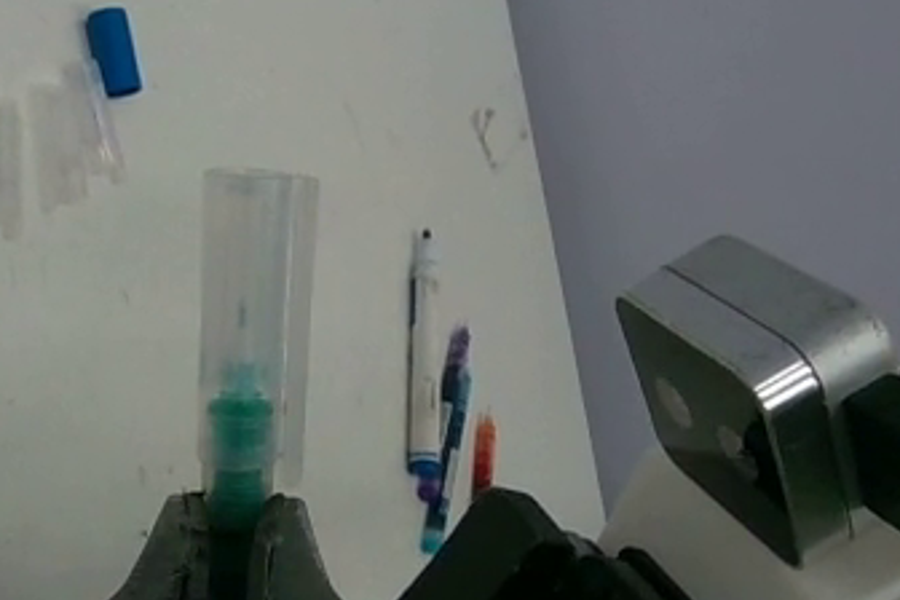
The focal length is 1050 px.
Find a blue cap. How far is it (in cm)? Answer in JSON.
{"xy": [111, 22], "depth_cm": 38.7}
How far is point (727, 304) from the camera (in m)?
0.16
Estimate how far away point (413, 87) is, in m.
0.62
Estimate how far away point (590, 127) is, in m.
0.79
